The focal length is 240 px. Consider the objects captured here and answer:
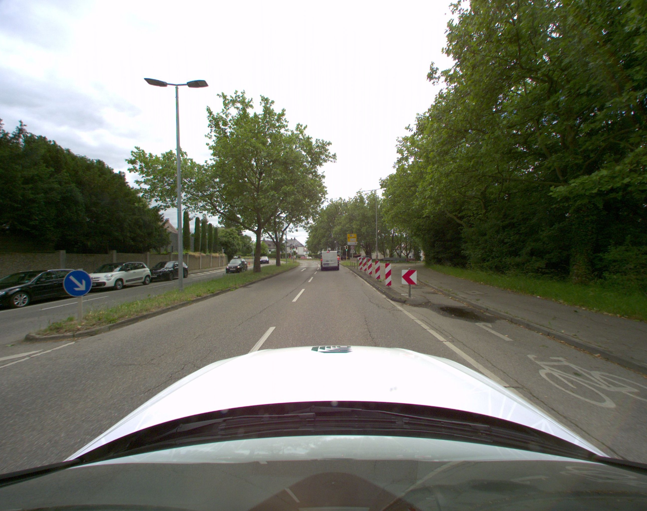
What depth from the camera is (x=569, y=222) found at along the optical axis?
403 inches

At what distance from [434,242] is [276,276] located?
1513cm

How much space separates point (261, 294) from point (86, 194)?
15.1 meters

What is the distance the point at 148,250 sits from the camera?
25961mm

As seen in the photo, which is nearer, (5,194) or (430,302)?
(430,302)

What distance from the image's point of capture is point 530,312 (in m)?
5.83

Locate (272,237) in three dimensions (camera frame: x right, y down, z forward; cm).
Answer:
(-705, -207, 3064)

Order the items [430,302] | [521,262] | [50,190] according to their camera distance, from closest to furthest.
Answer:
[430,302] → [521,262] → [50,190]

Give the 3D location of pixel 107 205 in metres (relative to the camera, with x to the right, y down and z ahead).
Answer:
(-15.19, -3.27, 16.66)

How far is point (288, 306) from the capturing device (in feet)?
24.7

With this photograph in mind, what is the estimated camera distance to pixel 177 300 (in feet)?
26.8

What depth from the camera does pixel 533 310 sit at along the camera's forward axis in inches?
236

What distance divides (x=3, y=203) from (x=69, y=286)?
11608 millimetres

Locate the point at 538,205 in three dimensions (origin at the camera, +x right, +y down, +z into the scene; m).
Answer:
(9.24, -2.09, 10.65)

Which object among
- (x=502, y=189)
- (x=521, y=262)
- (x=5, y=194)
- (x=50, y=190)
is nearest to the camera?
(x=521, y=262)

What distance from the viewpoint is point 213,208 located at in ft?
60.6

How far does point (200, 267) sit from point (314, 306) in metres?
32.5

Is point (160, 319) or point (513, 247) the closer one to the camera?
point (160, 319)

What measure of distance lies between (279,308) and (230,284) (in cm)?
614

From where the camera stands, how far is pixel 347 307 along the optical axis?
712cm

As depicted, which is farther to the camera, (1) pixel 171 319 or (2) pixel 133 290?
(2) pixel 133 290

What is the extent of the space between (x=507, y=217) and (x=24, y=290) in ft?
75.8

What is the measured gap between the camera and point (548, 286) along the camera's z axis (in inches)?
295
